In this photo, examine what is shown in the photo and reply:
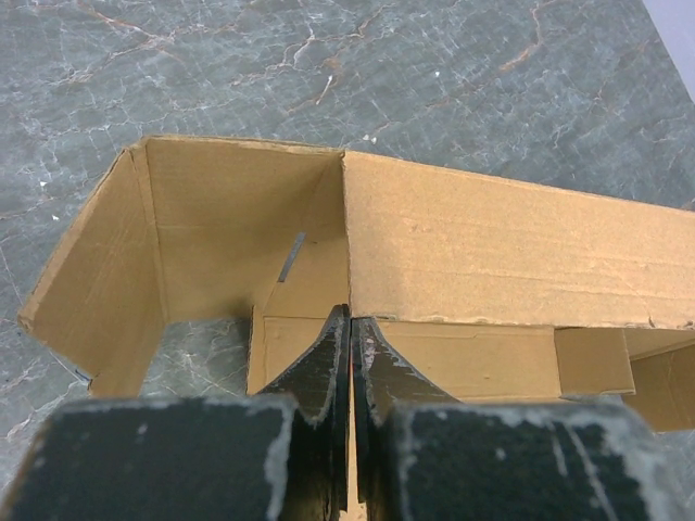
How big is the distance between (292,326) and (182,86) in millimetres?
198

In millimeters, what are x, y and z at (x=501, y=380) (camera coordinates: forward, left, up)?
(345, -120, -99)

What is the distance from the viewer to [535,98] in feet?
1.45

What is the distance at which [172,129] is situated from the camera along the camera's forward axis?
306 millimetres

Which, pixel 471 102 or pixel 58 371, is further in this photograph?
pixel 471 102

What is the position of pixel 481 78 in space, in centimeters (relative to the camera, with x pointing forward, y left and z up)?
(42.3, -12.8, 18.2)

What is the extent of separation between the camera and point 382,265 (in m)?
0.13

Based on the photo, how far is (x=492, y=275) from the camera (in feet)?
0.48

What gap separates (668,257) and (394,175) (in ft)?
0.44

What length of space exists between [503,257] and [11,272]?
280 millimetres

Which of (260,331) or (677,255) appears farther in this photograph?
(260,331)

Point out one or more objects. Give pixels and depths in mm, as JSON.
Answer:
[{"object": "paper box", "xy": [489, 250], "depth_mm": 151}]

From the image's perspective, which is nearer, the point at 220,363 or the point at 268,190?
the point at 268,190

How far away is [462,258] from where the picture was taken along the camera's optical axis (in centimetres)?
14.6

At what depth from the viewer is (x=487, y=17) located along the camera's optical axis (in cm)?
44.7

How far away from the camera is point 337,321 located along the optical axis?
0.411ft

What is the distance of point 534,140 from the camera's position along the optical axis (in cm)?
42.8

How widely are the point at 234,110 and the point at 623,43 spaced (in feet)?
1.62
